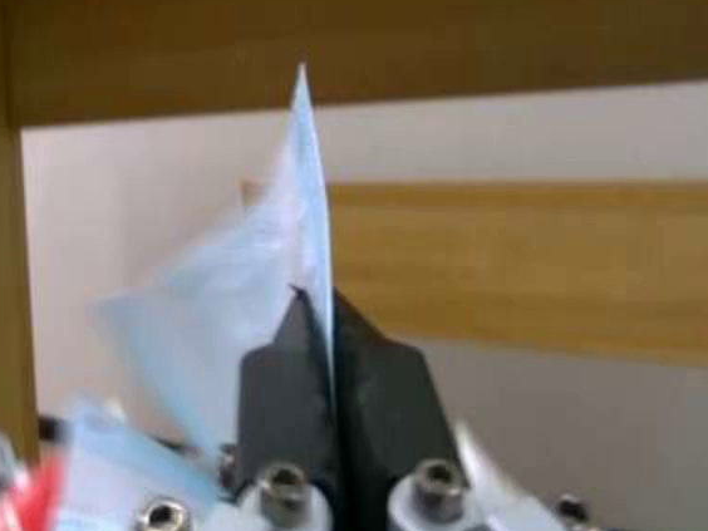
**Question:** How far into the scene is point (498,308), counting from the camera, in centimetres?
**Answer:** 46.6 cm.

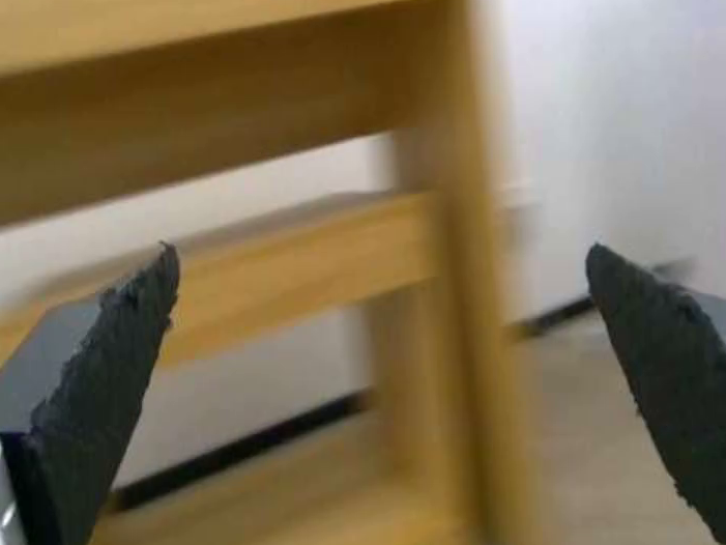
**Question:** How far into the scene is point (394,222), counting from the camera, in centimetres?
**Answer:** 71.4 cm.

